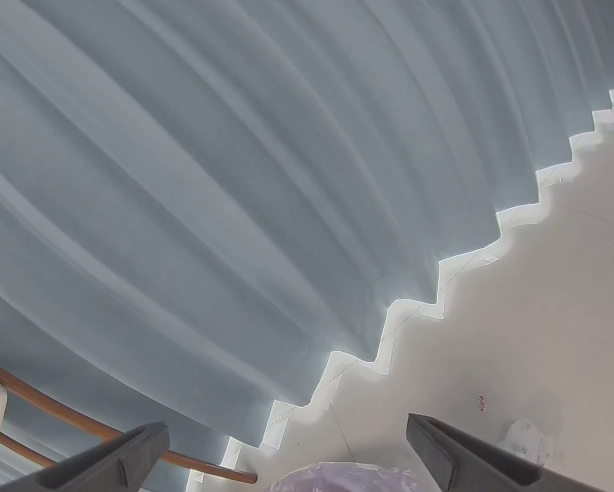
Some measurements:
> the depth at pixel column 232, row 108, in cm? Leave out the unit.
38.6
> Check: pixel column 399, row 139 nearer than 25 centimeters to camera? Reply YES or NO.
NO
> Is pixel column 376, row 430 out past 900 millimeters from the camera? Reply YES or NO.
NO
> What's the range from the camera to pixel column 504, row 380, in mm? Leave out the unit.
367
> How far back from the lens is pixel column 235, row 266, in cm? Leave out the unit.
49.1
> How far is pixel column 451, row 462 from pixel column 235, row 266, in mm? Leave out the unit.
474
